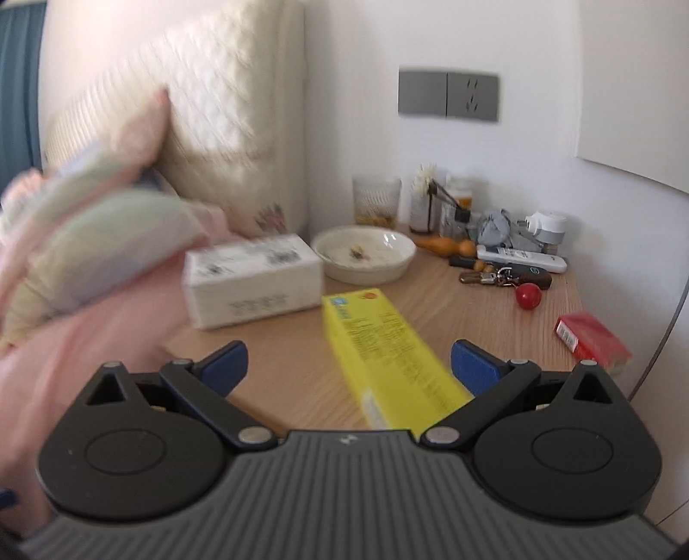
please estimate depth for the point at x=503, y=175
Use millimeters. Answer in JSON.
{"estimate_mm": 478}
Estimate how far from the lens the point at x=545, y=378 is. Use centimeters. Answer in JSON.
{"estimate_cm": 7.8}
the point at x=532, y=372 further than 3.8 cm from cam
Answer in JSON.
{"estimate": true}
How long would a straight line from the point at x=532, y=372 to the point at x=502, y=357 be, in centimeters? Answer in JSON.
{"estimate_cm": 20.4}
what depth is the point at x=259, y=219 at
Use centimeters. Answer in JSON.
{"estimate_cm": 57.2}
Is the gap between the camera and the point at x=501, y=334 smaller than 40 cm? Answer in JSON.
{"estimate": true}
